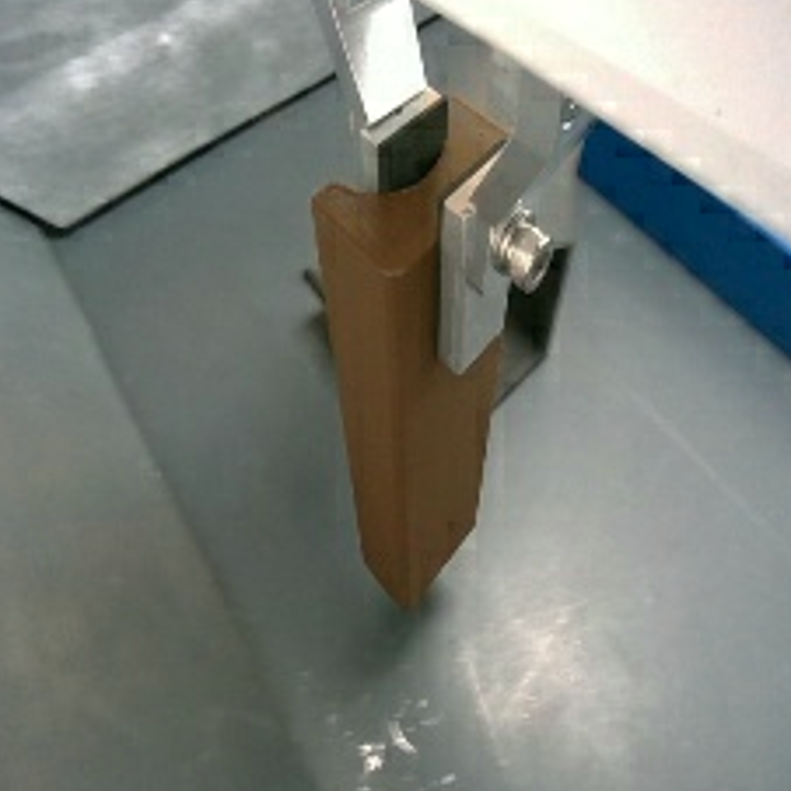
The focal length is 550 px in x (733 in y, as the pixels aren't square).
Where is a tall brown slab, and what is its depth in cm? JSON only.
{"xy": [414, 428], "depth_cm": 16.7}
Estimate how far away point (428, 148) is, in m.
0.14
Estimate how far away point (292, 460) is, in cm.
32.6
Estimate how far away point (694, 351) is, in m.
0.36
